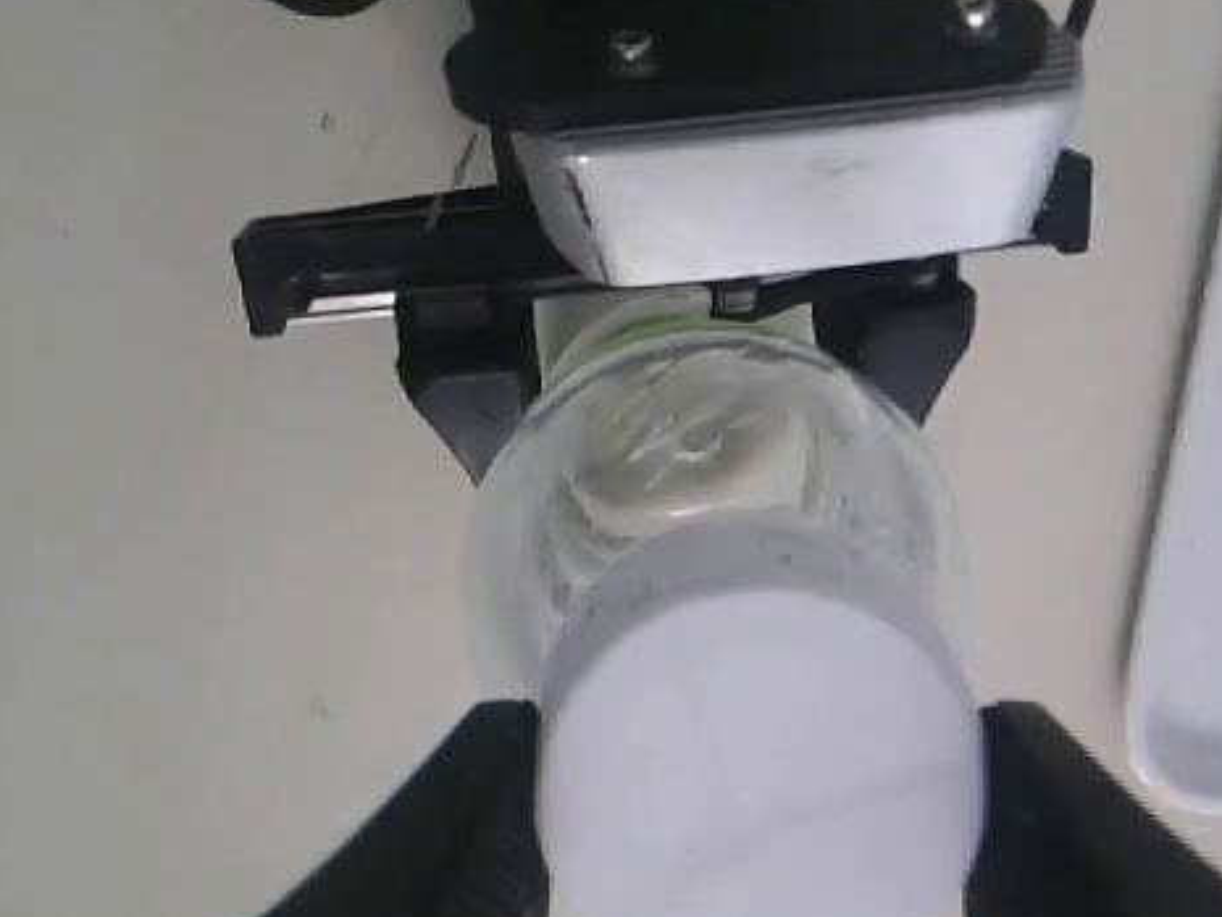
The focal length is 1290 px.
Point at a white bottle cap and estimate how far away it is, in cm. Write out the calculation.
Pixel: (763, 792)
Edges: (542, 763), (981, 763)
Span in the image = 981 - 542 = 439 px
Actual span ≈ 3.5 cm
Depth = focal length × actual span / span in the image = 1290 × 3.5 / 439 = 10.3 cm
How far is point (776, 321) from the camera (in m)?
0.252
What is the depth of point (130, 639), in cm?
31.9
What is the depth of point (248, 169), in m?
0.310
